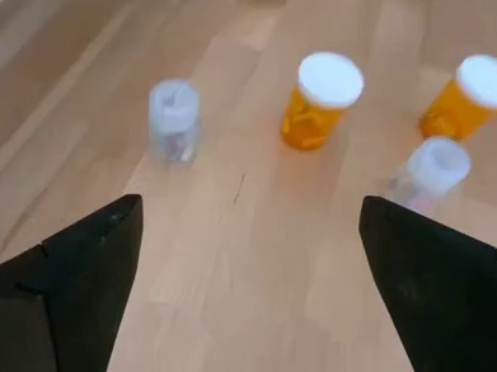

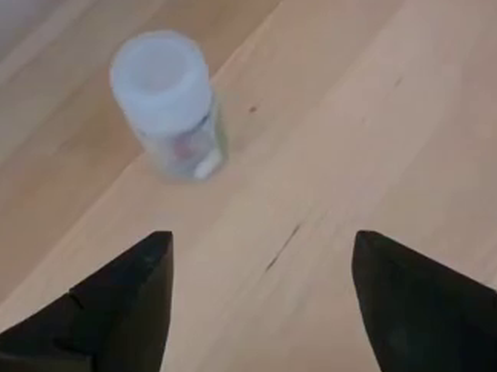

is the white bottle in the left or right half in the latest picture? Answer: Left
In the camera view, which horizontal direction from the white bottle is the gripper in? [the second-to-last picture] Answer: Left
